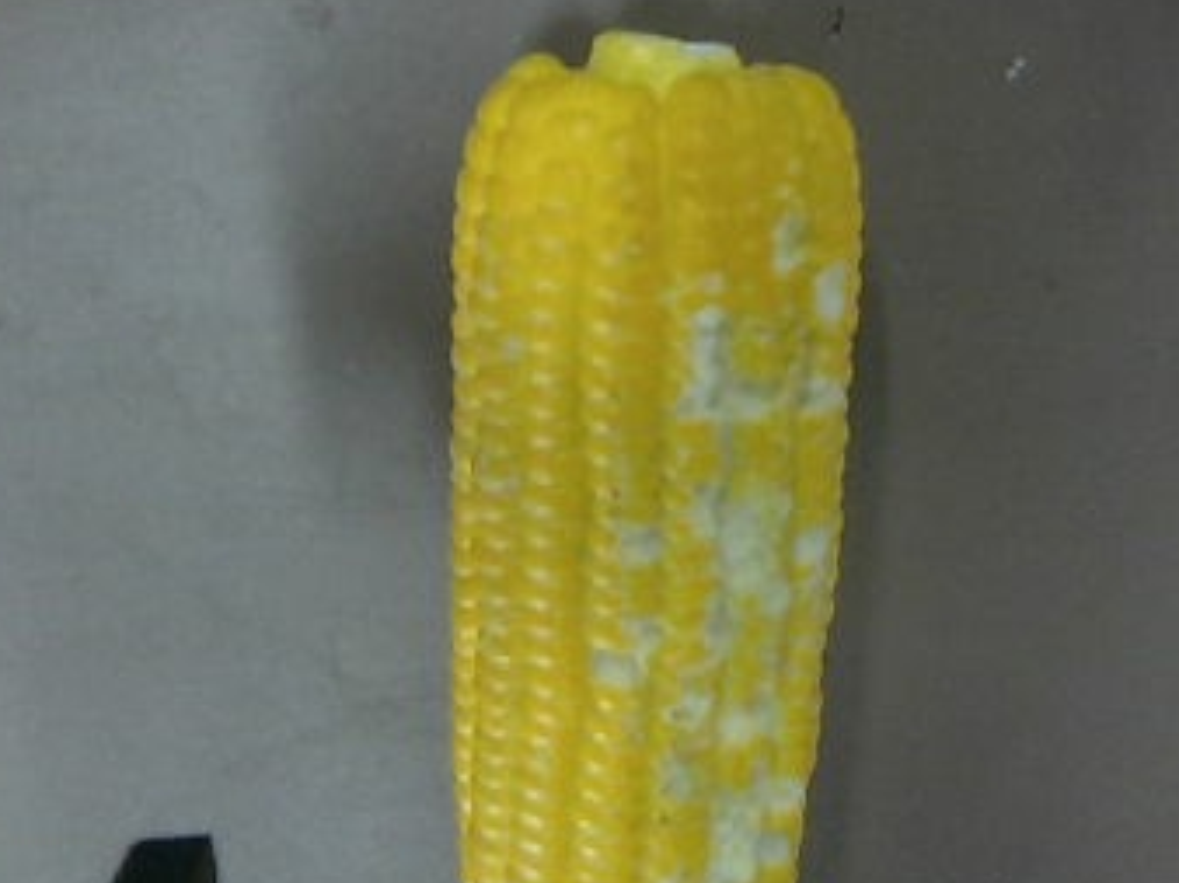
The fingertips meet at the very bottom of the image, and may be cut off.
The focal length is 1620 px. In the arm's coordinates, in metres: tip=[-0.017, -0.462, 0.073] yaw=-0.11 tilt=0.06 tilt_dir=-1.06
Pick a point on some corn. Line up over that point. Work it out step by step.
Corn: at (654, 260)
Where the gripper would land: (667, 712)
Error right in the picture ≈ -0.001 m
Error up in the picture ≈ 0.055 m
Picture right, in the arm's axes = (cos(yaw), sin(yaw)) = (cos(-0.11), sin(-0.11)) = (0.994, -0.110)
Picture up, in the arm's axes = (-sin(yaw), cos(yaw)) = (0.110, 0.994)
Move = error right × picture right + error up × picture up = -0.001 × (0.994, -0.110) + 0.055 × (0.110, 0.994) = (0.005, 0.055) m
New position = tip + move = (-0.017, -0.462) + (0.005, 0.055) = (-0.012, -0.407) m
Length of the move = √(0.005² + 0.055²) = 0.055 m
Lined up before moving (within 0.02 m)? 0.055 ≥ 0.02, so no
